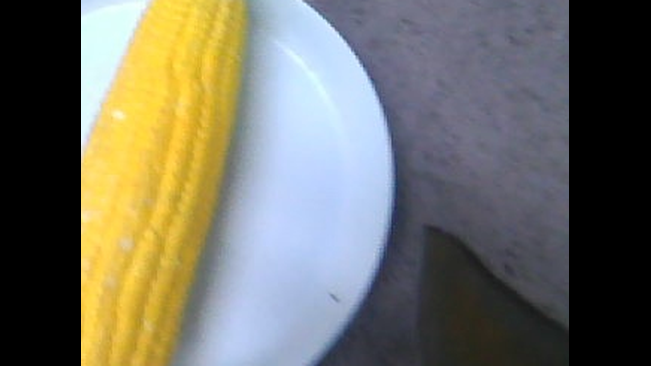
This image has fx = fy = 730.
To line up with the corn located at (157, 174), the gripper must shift left.
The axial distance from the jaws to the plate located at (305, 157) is 15.6 cm.
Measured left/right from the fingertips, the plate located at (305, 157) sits 2.6 cm to the right.
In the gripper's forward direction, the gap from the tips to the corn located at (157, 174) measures 11.5 cm.
